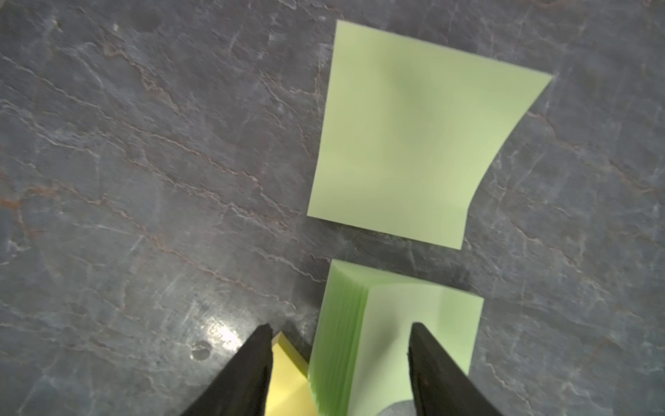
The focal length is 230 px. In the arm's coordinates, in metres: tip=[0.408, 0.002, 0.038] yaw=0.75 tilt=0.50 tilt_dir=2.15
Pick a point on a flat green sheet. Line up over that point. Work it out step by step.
Flat green sheet: at (406, 137)
Where the gripper would land: (332, 322)
Offset right in the picture ≈ 0.033 m
Offset up in the picture ≈ 0.080 m
Picture right, in the arm's axes = (cos(yaw), sin(yaw)) = (cos(0.75), sin(0.75)) = (0.732, 0.682)
Picture up, in the arm's axes = (-sin(yaw), cos(yaw)) = (-0.682, 0.732)
Move = offset right * picture right + offset up * picture up = 0.033 * (0.732, 0.682) + 0.080 * (-0.682, 0.732) = (-0.030, 0.081) m
New position = tip + move = (0.408, 0.002) + (-0.030, 0.081) = (0.378, 0.083) m
Length of the move = sqrt((-0.030)^2 + 0.081^2) = 0.086 m
Already lined up (within 0.02 m)? 0.086 >= 0.02, so no
